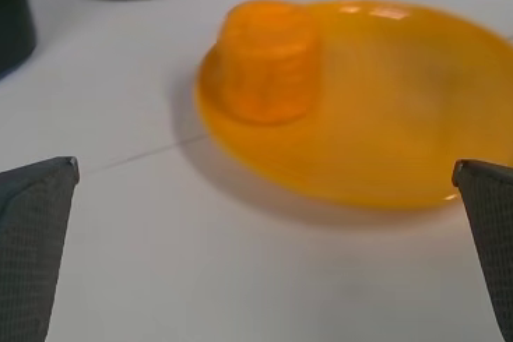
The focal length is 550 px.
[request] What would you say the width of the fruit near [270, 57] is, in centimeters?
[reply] It's about 5.6 centimeters across.
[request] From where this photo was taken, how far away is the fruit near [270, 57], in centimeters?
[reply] 28.4 centimeters or so.
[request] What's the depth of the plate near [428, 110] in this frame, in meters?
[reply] It's 0.308 meters away.
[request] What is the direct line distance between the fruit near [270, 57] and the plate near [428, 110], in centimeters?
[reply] Approximately 9.8 centimeters.
